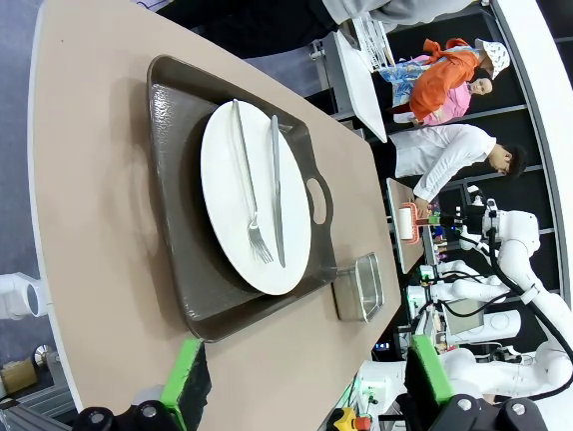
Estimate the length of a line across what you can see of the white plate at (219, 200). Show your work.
Actual span ≈ 25.1 cm
Edges: (224, 104), (287, 292)
Span in the image = √((287 - 224)² + (292 - 104)²) = 198 px
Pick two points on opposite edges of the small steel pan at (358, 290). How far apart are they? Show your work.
Actual span ≈ 11.5 cm
Edges: (353, 261), (362, 321)
Span in the image = √((362 - 353)² + (321 - 261)²) = 61 px
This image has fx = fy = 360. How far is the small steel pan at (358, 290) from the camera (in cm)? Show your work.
Depth = focal length × actual span / span in the image = 360 × 11.5 / 61 = 67.9 cm
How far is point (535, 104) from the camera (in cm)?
340.2
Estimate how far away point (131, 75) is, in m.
0.30
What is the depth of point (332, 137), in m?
0.86
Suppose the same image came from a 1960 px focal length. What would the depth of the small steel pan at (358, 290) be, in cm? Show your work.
Depth = focal length × actual span / span in the image = 1960 × 11.5 / 61 = 369.5 cm
